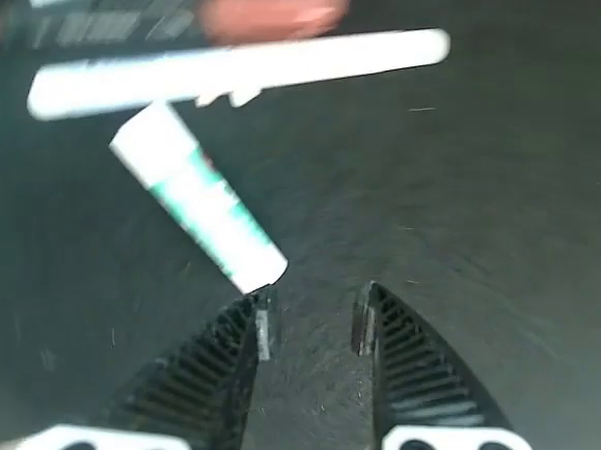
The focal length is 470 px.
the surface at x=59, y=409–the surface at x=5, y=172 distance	13.6 centimetres
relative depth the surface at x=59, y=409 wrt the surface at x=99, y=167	5.1 centimetres
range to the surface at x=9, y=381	25.3 centimetres
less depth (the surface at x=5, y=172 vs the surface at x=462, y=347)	the surface at x=5, y=172
